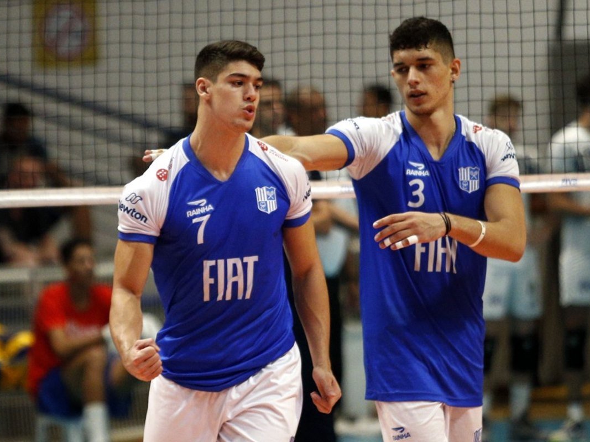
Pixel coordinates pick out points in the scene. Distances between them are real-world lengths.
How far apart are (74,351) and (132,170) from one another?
2524 millimetres

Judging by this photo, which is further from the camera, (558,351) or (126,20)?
(126,20)

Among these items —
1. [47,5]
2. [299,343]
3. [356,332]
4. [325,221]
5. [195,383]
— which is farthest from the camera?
[47,5]

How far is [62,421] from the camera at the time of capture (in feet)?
52.7

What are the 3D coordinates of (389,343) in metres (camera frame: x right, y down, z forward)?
(0.44, 0.57, 9.51)

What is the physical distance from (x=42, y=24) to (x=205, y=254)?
45.4ft

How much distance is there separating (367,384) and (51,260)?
8.96m

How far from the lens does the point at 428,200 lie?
963 centimetres

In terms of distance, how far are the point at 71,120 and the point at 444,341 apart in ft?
46.4

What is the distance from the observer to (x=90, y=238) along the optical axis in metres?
17.2

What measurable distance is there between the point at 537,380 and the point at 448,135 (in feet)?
26.6

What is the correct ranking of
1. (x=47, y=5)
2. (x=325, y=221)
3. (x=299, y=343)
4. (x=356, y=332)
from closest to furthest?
(x=299, y=343), (x=325, y=221), (x=356, y=332), (x=47, y=5)

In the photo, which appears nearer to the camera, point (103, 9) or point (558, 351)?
point (558, 351)

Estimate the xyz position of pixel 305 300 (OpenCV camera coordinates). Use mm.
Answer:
(47, 358, 9125)

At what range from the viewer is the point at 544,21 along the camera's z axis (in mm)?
18853

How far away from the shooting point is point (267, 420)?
8.53 metres

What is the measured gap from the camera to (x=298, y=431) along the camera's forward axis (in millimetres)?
11805

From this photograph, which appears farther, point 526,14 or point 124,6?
point 124,6

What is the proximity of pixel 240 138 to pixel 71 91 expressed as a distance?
46.5 ft

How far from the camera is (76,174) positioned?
68.7 feet

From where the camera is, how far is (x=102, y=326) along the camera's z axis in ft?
53.4

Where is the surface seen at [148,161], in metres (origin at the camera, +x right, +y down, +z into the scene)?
(-0.68, -0.28, 9.50)

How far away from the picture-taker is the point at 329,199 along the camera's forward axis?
587 inches
